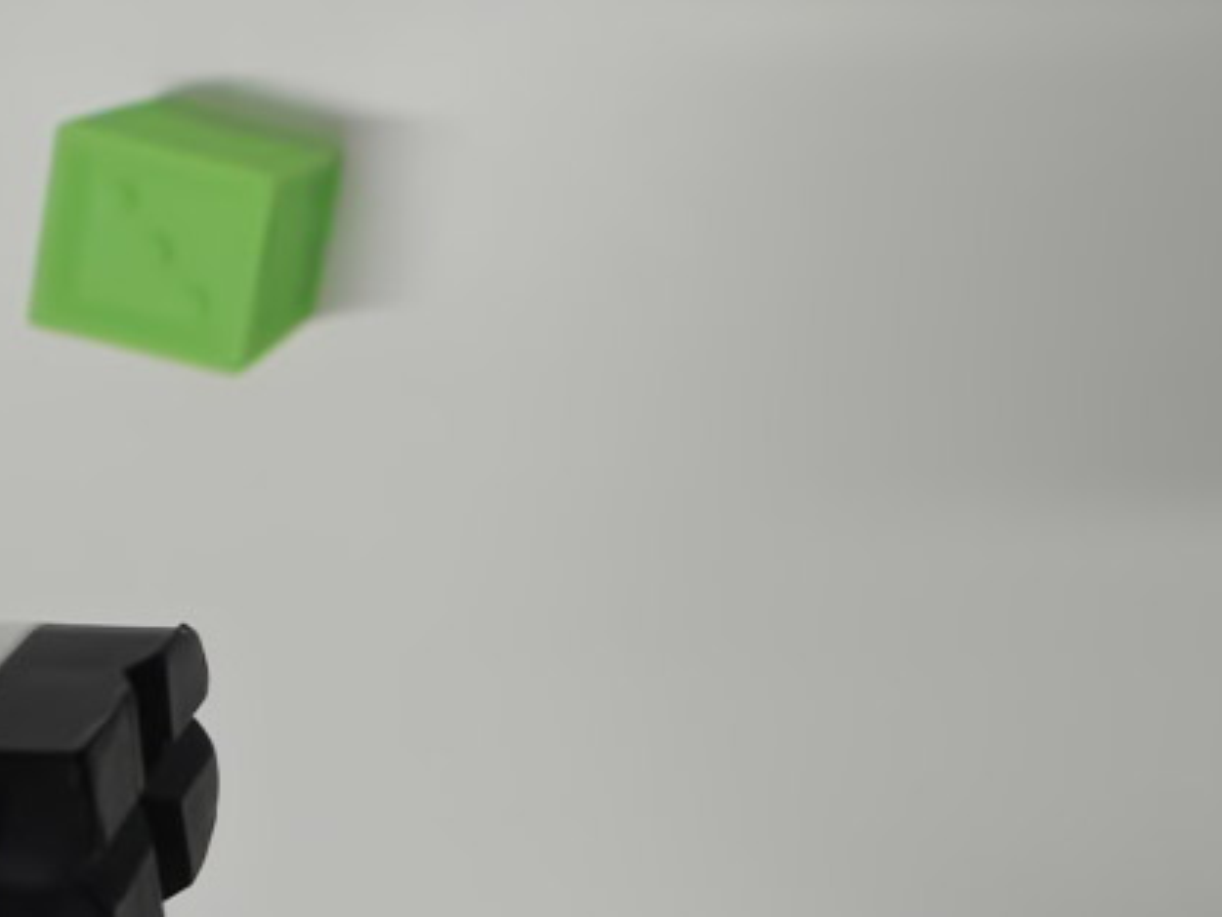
width of the green cube near <191, 206> in scene: 0.071m
measured depth of the green cube near <191, 206>: 0.377m
